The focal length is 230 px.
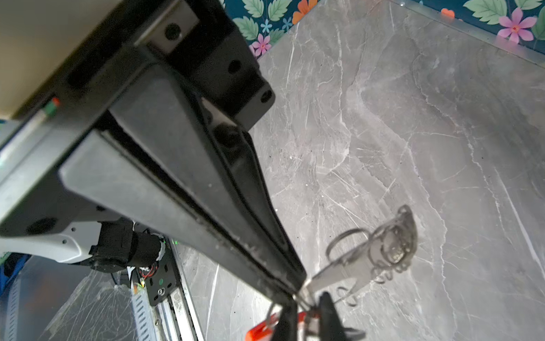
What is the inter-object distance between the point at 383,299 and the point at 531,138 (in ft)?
1.016

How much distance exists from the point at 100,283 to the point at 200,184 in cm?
67.4

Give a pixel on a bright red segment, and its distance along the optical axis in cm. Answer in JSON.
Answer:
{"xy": [260, 331], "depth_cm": 15.3}

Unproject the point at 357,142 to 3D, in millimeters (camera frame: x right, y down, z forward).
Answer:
(163, -50, 422)

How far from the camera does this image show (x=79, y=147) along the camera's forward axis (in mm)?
78

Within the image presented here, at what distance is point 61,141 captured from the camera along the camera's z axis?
0.261 feet

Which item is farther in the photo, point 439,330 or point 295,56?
point 295,56

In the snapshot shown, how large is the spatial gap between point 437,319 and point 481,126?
0.916 ft

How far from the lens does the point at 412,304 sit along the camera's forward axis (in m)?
0.296

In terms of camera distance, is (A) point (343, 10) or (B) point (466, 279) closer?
(B) point (466, 279)

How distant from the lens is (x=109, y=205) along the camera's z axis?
7.9 cm

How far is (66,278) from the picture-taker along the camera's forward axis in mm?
656

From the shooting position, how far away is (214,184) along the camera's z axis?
7.8 cm

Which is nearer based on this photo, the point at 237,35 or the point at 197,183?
the point at 197,183

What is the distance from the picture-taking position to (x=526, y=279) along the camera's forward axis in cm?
24.6

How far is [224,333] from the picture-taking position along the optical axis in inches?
16.32

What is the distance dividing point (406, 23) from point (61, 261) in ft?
2.407

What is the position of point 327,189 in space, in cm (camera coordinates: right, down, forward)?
(10.3, 3.3, 41.7)
